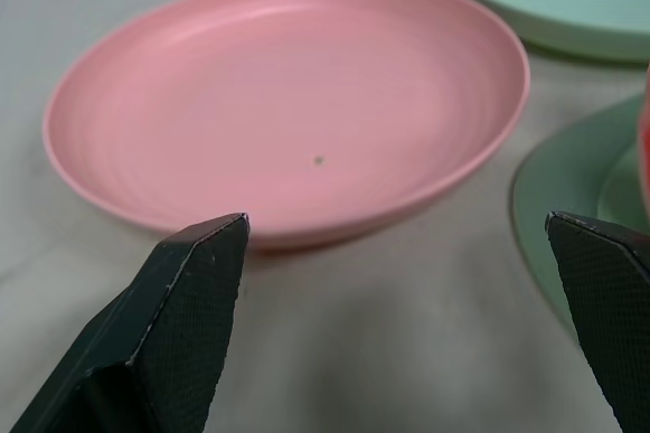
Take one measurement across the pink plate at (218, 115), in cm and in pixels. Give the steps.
True size ~ 17.8 cm
Opposite edges: (43, 125), (526, 99)
Size in pixels = sqrt((526 - 43)**2 + (125 - 99)**2) = 484 px
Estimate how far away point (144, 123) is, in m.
0.197
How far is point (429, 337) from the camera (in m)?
0.126
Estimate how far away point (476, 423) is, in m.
0.109
